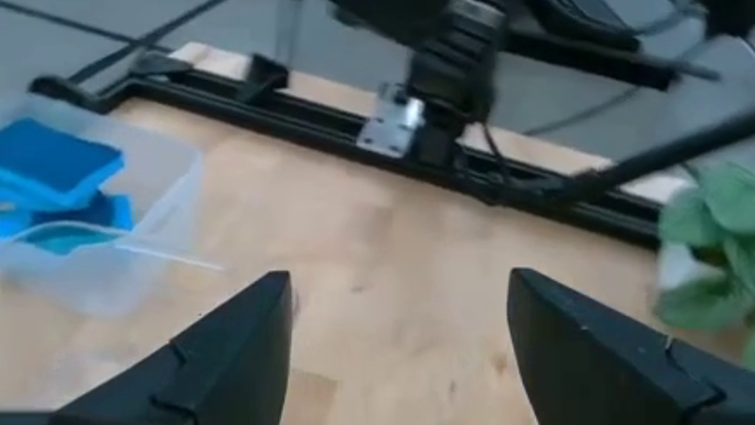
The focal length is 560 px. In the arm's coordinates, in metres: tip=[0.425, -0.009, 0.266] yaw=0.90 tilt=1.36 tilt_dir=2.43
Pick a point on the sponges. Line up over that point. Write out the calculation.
Sponges: at (37, 176)
Going straight down, the gripper lands: below the image
Offset right in the image ≈ -0.213 m
Offset up in the image ≈ 0.278 m
Image right, in the arm's axes = (cos(yaw), sin(yaw)) = (cos(0.90), sin(0.90)) = (0.622, 0.783)
Image up, in the arm's axes = (-sin(yaw), cos(yaw)) = (-0.783, 0.622)
Move = offset right * image right + offset up * image up = -0.213 * (0.622, 0.783) + 0.278 * (-0.783, 0.622) = (-0.350, 0.006) m
Goal = tip + move = (0.425, -0.009) + (-0.350, 0.006) = (0.075, -0.003) m
Length of the move = sqrt((-0.350)^2 + 0.006^2) = 0.350 m
Lined up before moving (within 0.02 m)? 0.350 >= 0.02, so no
